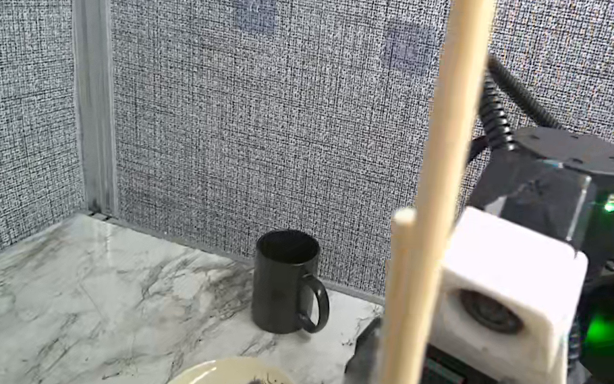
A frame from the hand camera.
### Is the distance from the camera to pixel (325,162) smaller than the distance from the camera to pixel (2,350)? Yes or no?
No.

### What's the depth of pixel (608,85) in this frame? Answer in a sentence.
Its depth is about 52 centimetres.

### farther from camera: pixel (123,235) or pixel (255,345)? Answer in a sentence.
Pixel (123,235) is farther.

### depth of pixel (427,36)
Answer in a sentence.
The depth is 58 centimetres.

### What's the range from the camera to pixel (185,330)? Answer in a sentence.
It's roughly 58 centimetres from the lens.

